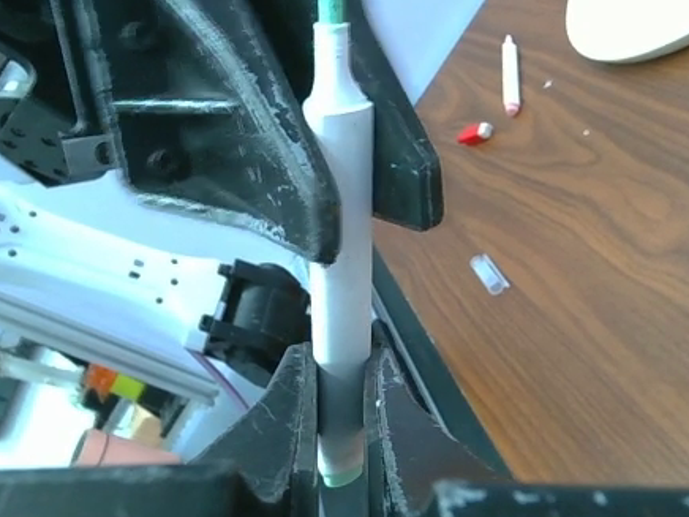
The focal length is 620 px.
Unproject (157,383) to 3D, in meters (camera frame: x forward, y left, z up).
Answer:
(0.830, 0.252, -0.168)

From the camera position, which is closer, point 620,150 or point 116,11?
point 116,11

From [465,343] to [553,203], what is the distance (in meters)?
0.120

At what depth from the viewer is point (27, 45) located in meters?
0.241

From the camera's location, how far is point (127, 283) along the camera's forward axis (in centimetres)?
46.8

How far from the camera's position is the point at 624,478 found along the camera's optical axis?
0.993 ft

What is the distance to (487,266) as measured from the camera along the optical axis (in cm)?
47.4

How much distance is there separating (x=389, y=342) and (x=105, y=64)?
1.421 feet

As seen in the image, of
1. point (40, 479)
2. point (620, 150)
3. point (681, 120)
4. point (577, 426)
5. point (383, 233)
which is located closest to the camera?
point (40, 479)

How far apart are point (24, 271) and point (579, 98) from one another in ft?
1.418

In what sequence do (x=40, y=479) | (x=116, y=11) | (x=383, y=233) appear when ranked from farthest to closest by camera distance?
(x=383, y=233), (x=116, y=11), (x=40, y=479)

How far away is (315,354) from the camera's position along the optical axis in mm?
130

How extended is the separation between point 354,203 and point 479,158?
1.536ft

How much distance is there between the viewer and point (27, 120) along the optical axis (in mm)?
257

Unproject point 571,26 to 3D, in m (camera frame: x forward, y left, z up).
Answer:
(0.496, -0.180, 0.184)

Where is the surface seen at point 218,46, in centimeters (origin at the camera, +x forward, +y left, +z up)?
(11.3, 2.3, 3.8)

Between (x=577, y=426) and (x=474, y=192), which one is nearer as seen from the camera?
(x=577, y=426)

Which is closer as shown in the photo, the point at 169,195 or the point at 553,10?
the point at 169,195

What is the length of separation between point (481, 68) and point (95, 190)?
0.452 m

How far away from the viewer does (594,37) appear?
1.536 ft

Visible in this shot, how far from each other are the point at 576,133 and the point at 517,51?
162 millimetres

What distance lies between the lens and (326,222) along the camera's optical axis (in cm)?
10.4

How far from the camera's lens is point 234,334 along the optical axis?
0.468m
